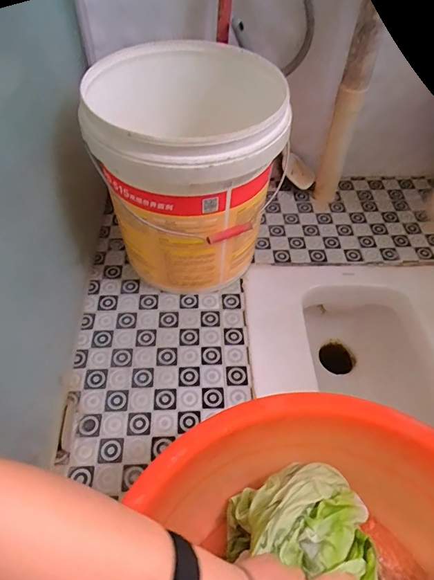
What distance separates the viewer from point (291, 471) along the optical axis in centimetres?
51.4

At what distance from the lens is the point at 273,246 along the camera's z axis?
0.833 meters

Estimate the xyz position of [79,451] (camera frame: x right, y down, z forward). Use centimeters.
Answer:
(-19.8, 23.2, 57.9)

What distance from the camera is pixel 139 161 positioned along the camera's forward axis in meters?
0.521

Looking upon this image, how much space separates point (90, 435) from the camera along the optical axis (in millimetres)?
591

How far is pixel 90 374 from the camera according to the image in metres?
0.646

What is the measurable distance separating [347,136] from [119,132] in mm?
499

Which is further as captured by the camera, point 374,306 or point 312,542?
point 374,306

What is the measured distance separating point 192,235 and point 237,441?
0.306 meters

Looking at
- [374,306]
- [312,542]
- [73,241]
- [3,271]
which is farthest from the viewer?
[374,306]

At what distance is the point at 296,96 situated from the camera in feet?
2.645

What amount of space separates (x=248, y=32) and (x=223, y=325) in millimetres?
501

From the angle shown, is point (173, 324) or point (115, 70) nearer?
point (115, 70)

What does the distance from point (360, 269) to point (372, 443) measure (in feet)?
1.295

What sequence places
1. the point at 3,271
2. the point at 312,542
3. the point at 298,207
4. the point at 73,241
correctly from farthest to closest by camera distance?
the point at 298,207 > the point at 73,241 > the point at 3,271 > the point at 312,542

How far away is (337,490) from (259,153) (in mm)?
441

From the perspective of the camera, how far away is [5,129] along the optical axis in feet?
2.077

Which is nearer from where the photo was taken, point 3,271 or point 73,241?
point 3,271

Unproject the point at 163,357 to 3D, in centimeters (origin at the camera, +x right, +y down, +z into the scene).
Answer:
(-9.0, 11.3, 67.2)

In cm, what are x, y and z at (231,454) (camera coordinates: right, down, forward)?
(1.8, 20.6, 50.5)

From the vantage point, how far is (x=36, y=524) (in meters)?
0.235

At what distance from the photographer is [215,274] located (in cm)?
71.3

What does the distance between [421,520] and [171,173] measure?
0.529m
